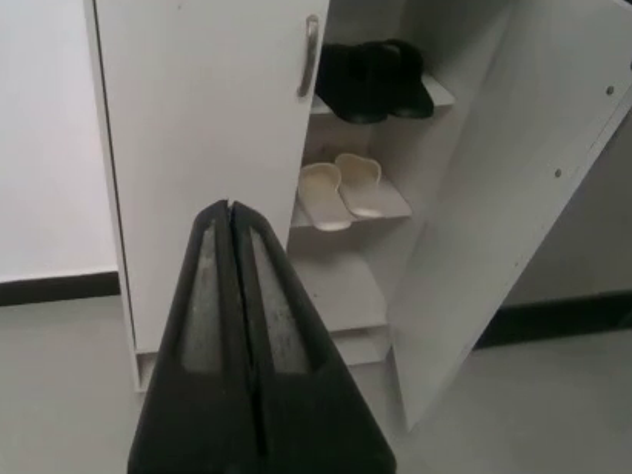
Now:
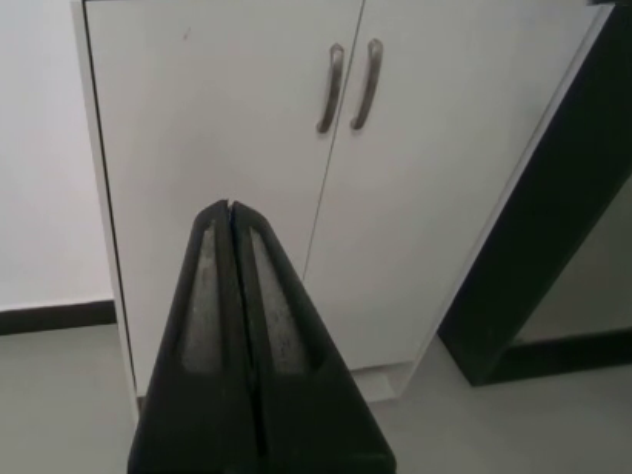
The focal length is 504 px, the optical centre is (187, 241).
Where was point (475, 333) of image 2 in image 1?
hidden
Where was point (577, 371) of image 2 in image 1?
[551, 339]
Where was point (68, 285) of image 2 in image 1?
[73, 257]
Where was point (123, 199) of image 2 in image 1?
[125, 156]
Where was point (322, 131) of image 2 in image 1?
[301, 95]
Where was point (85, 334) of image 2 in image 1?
[88, 305]
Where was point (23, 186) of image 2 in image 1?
[32, 160]
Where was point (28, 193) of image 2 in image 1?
[37, 166]
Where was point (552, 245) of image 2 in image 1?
hidden
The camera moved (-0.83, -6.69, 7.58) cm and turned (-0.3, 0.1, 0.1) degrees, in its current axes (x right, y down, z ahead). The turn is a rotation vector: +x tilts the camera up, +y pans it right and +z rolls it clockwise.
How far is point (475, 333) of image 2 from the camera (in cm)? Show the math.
In image 1: hidden, so can't triangulate
Estimated depth ~ 106.1 cm
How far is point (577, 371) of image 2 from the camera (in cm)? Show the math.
In image 1: (551, 339)
Lens distortion: too large to triangulate
Estimated depth ~ 113.7 cm
